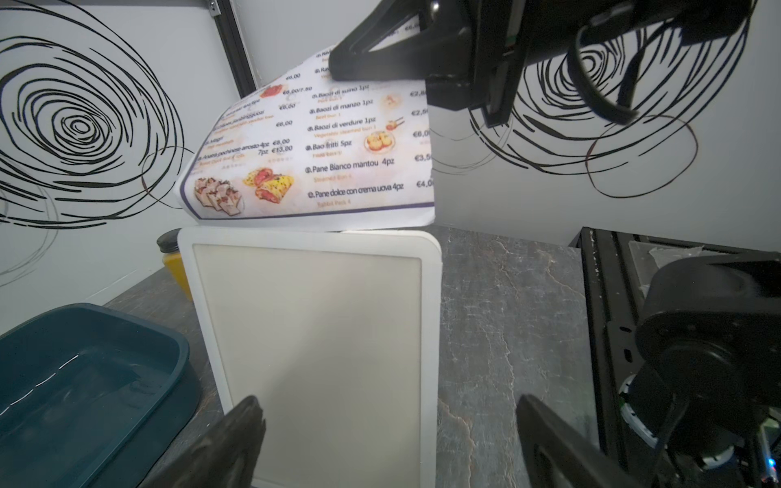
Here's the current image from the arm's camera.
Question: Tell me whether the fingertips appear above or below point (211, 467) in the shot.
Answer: above

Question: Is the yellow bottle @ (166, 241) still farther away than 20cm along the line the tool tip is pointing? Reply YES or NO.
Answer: YES

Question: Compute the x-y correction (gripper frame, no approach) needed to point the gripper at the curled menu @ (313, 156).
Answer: left by 0.040m / up by 0.063m

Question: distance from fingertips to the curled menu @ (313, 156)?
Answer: 0.115m

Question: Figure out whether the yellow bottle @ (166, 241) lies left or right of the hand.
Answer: left

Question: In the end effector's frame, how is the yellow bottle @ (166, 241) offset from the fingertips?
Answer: left by 0.312m / down by 0.079m / forward by 0.284m

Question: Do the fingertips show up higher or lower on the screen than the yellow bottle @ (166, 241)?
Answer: lower

